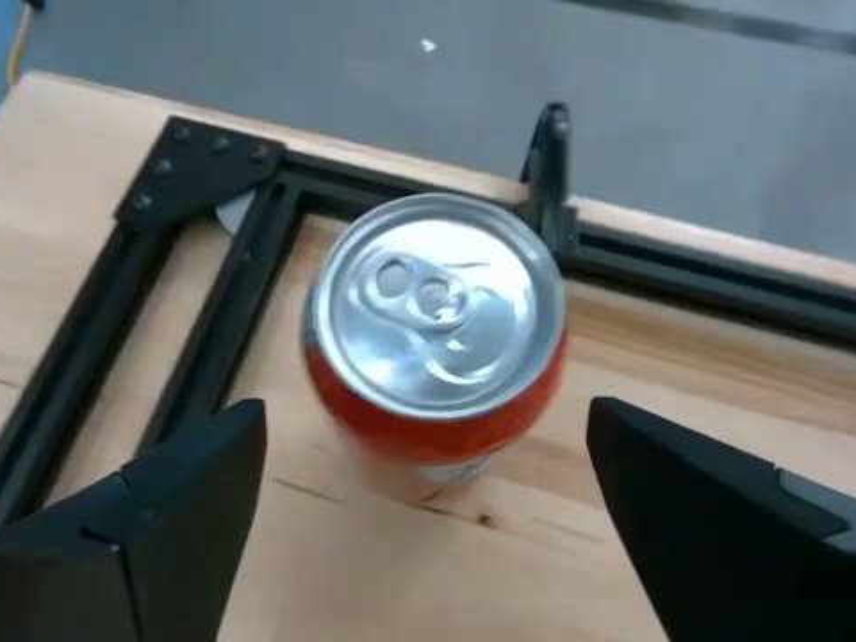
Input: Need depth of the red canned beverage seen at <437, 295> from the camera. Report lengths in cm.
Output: 13.0 centimeters
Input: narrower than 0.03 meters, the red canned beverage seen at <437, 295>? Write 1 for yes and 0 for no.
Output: 0
